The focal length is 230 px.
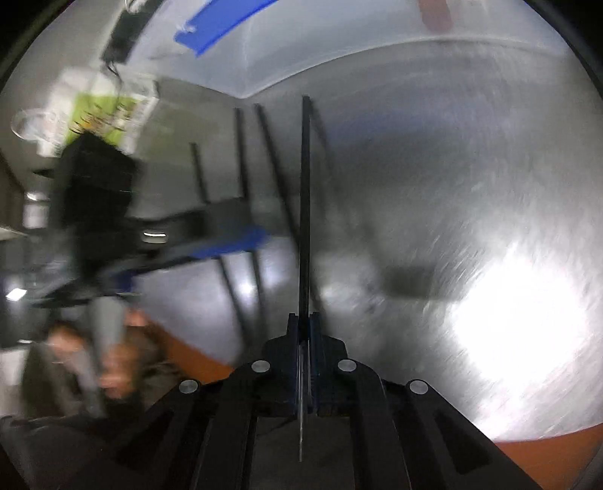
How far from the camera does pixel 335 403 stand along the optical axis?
6.5cm

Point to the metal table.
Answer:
(471, 189)
